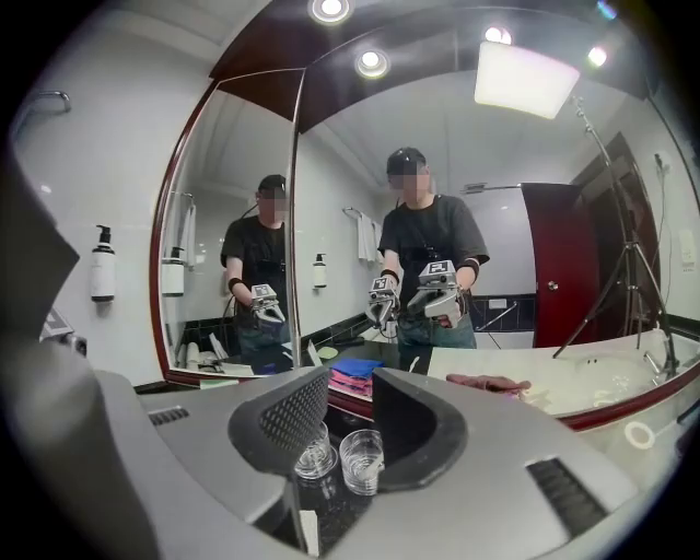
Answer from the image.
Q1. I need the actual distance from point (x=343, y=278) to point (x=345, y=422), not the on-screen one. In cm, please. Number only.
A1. 85.4

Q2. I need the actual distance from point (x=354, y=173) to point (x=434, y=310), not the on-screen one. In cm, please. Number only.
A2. 138.4

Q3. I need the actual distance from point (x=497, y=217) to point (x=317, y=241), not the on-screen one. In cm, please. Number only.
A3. 215.4

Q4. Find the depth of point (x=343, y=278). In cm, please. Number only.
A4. 105.9

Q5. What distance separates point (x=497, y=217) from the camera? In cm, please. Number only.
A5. 153.6

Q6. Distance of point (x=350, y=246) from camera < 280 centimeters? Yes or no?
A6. yes

